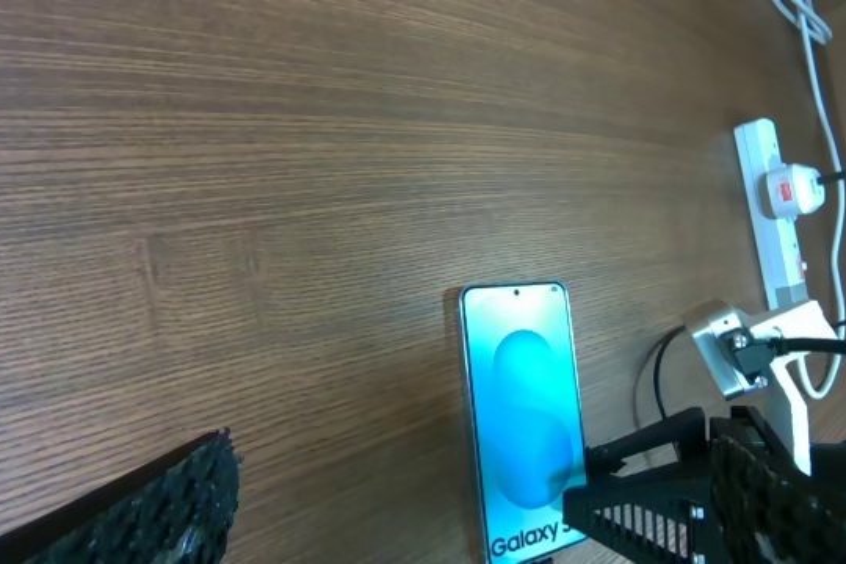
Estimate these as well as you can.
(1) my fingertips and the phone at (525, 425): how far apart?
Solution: 18.6cm away.
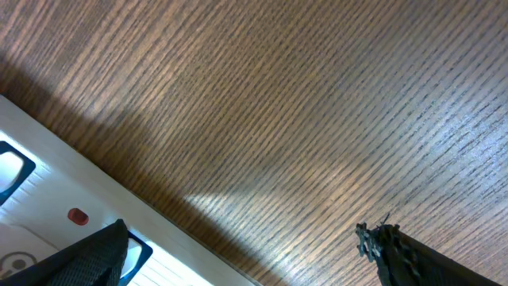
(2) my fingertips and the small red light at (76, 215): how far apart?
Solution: 6.7cm away.
